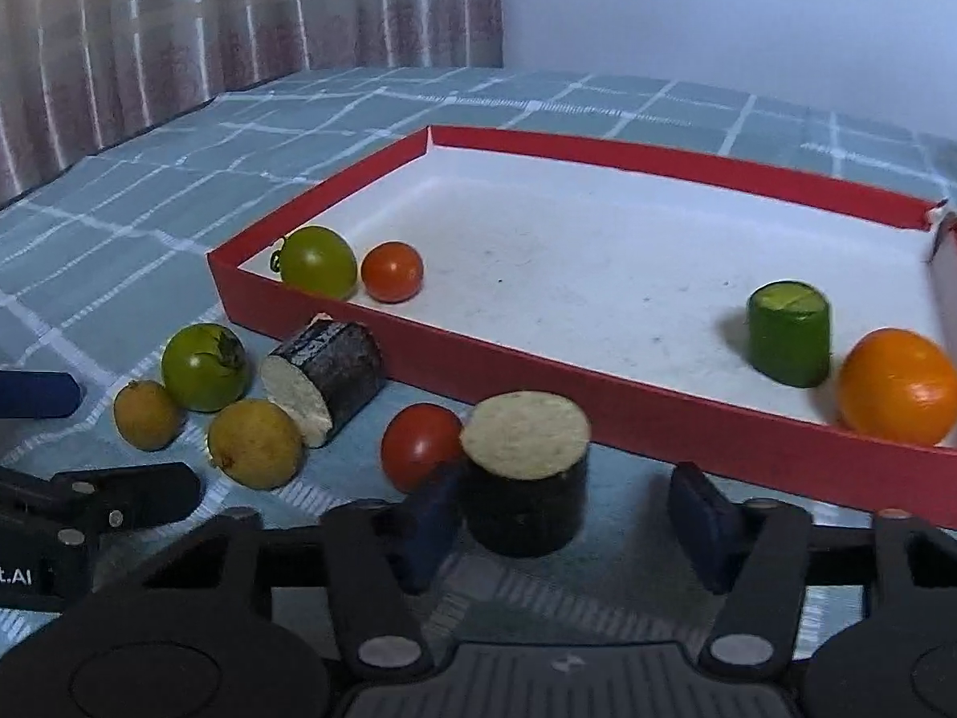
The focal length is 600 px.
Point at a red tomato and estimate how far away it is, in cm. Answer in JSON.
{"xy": [391, 271], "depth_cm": 24.3}
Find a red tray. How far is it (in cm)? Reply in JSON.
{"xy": [735, 447], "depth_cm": 16.6}
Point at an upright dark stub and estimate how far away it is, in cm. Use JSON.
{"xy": [527, 479], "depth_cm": 13.8}
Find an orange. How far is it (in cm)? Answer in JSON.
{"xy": [899, 387], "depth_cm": 16.7}
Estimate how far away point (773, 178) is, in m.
0.302
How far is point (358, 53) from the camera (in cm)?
111.3
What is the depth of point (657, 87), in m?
0.601
